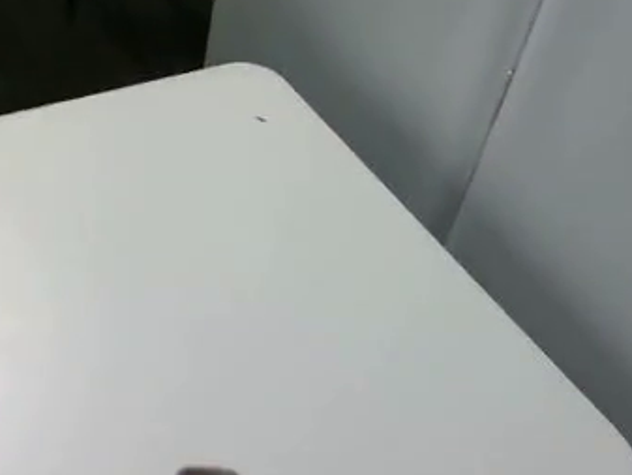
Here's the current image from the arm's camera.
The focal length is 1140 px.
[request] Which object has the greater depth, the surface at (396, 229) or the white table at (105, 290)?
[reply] the surface at (396, 229)
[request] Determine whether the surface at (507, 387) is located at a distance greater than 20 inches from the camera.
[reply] yes
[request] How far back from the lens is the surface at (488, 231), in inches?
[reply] 38.3 inches
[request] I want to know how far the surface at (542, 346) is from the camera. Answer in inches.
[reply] 37.4 inches
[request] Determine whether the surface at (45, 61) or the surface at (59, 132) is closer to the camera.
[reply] the surface at (59, 132)
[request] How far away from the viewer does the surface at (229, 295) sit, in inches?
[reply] 33.1 inches
